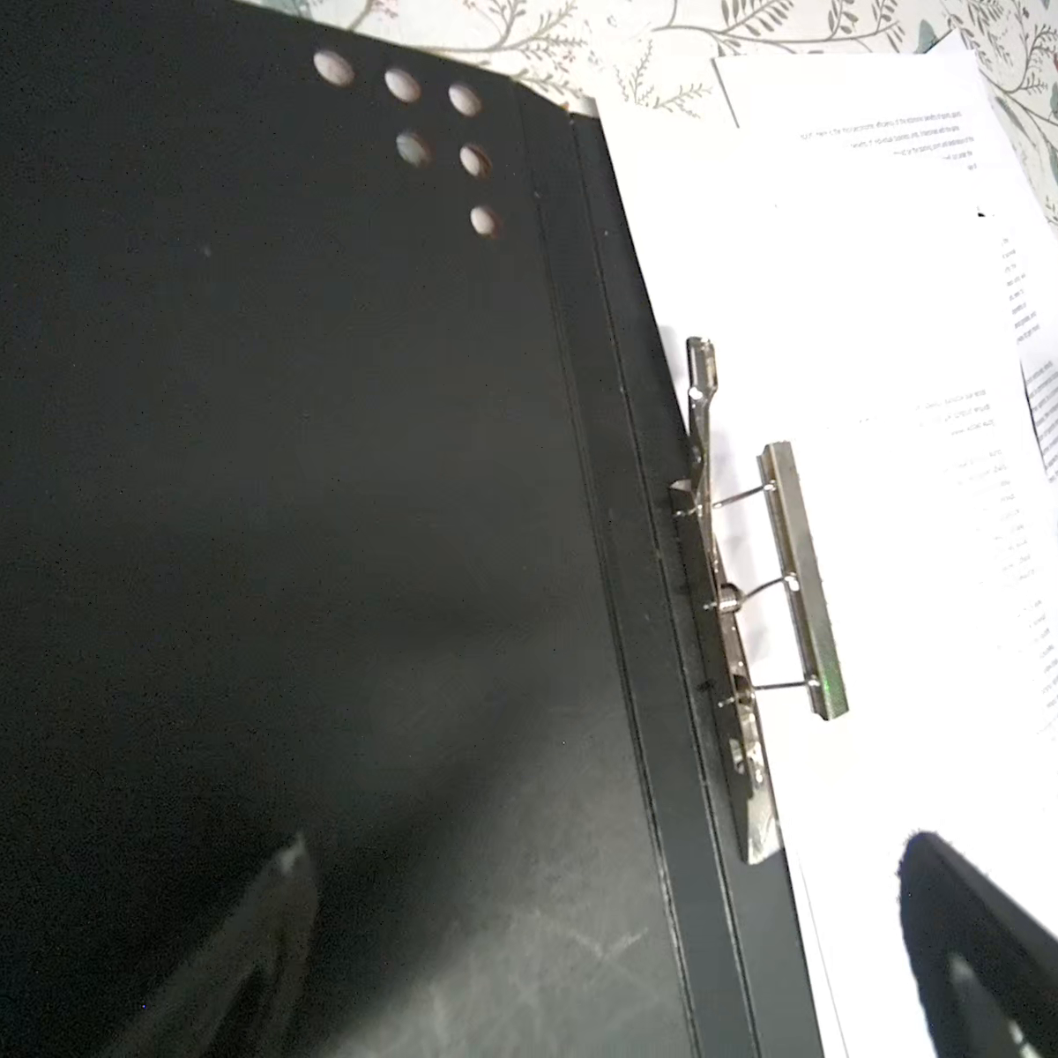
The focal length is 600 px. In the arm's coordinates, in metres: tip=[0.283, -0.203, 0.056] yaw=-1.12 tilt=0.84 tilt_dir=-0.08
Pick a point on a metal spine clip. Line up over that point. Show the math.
Metal spine clip: at (720, 600)
Where the gripper would land: (510, 823)
Offset right in the image ≈ 0.055 m
Offset up in the image ≈ 0.047 m
Image right, in the arm's axes = (cos(yaw), sin(yaw)) = (cos(-1.12), sin(-1.12)) = (0.436, -0.900)
Image up, in the arm's axes = (-sin(yaw), cos(yaw)) = (0.900, 0.436)
Move = offset right × image right + offset up × image up = 0.055 × (0.436, -0.900) + 0.047 × (0.900, 0.436) = (0.066, -0.029) m
Goal = tip + move = (0.283, -0.203) + (0.066, -0.029) = (0.349, -0.232) m
Length of the move = √(0.066² + (-0.029)²) = 0.072 m
Lined up before moving (within 0.02 m)? 0.072 ≥ 0.02, so no
